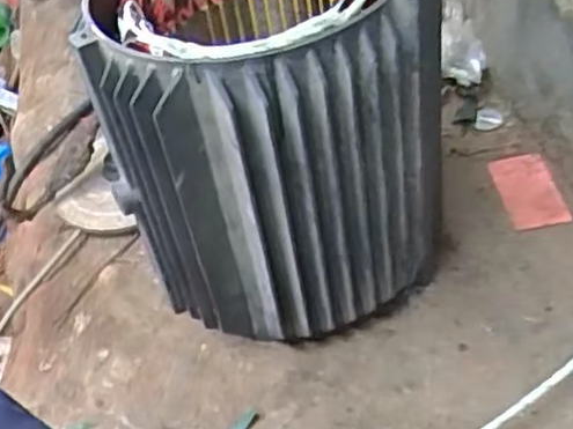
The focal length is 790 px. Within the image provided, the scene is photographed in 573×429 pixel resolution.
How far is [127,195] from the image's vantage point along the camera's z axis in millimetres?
577

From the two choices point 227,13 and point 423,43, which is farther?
point 227,13

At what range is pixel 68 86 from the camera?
39.64 inches

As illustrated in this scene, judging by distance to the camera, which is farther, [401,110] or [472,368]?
[472,368]

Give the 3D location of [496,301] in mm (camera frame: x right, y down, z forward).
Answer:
(167, 69, 641)

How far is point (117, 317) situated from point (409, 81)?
0.34 m

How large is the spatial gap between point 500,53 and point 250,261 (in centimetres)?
38.2

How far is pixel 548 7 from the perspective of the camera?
0.69 m

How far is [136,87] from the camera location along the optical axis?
1.581 feet

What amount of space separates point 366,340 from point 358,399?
5.5 centimetres

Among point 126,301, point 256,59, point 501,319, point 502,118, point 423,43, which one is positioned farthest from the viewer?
point 502,118

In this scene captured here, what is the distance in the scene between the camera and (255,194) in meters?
0.52

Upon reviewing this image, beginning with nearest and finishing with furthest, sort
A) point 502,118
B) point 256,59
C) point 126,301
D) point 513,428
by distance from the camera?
point 256,59
point 513,428
point 126,301
point 502,118

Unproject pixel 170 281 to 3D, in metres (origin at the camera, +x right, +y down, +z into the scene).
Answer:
(-0.095, 0.055, 0.639)

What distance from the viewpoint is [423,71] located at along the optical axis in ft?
1.68

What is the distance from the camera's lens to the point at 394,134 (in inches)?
20.75

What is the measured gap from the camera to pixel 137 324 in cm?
67.7

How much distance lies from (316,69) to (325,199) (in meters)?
0.10

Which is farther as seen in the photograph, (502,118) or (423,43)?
(502,118)

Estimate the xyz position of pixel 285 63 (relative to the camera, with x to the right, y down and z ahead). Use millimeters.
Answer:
(-1, -88, 455)

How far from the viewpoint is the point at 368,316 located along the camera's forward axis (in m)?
0.64

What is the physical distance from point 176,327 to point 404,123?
27.0cm

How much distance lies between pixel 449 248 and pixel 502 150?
0.14 meters
